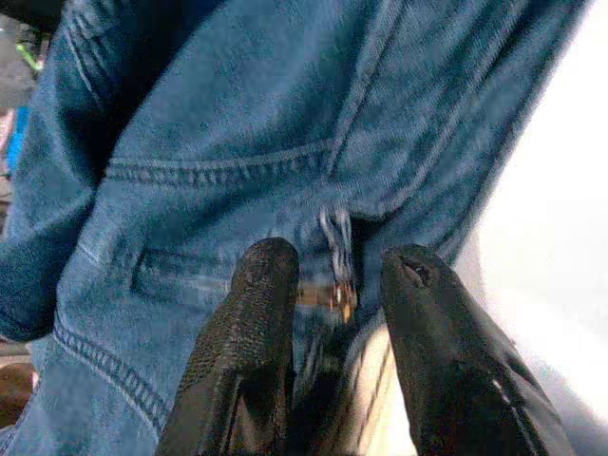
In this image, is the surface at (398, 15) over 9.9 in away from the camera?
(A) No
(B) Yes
A
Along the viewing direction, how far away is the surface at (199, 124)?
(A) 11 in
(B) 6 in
B
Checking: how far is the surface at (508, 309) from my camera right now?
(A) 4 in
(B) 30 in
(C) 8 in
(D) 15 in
A
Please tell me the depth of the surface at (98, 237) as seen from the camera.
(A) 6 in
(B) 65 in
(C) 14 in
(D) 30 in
A
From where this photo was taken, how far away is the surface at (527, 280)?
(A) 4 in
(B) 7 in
A
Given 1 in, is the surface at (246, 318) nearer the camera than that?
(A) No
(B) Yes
A
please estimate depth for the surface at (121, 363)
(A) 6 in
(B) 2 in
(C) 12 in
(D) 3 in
A
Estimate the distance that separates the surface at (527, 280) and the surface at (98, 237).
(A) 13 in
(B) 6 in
B
